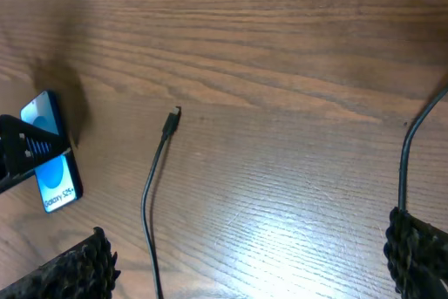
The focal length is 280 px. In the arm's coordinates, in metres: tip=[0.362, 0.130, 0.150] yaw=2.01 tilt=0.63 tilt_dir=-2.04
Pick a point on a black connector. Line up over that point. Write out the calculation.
Black connector: at (171, 124)
Spot straight below the gripper: (317, 196)
Offset right in the picture: about -0.147 m
Offset up in the picture: about 0.068 m
Picture right, in the arm's axes = (cos(yaw), sin(yaw)) = (cos(2.01), sin(2.01)) = (-0.425, 0.905)
Picture up, in the arm's axes = (-sin(yaw), cos(yaw)) = (-0.905, -0.425)
Move = offset right * picture right + offset up * picture up = -0.147 * (-0.425, 0.905) + 0.068 * (-0.905, -0.425) = (0.001, -0.162) m
Goal = tip + move = (0.362, 0.130) + (0.001, -0.162) = (0.363, -0.032) m
Length of the move = sqrt(0.001^2 + (-0.162)^2) = 0.162 m
Lined up already (within 0.02 m)? 0.162 >= 0.02, so no
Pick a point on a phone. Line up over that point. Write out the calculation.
Phone: at (59, 182)
Spot straight below the gripper: (317, 196)
Offset right in the picture: about -0.321 m
Offset up in the picture: about 0.002 m
Picture right, in the arm's axes = (cos(yaw), sin(yaw)) = (cos(2.01), sin(2.01)) = (-0.425, 0.905)
Picture up, in the arm's axes = (-sin(yaw), cos(yaw)) = (-0.905, -0.425)
Move = offset right * picture right + offset up * picture up = -0.321 * (-0.425, 0.905) + 0.002 * (-0.905, -0.425) = (0.135, -0.291) m
Goal = tip + move = (0.362, 0.130) + (0.135, -0.291) = (0.497, -0.161) m
Length of the move = sqrt(0.135^2 + (-0.291)^2) = 0.321 m
Lined up already (within 0.02 m)? 0.321 >= 0.02, so no
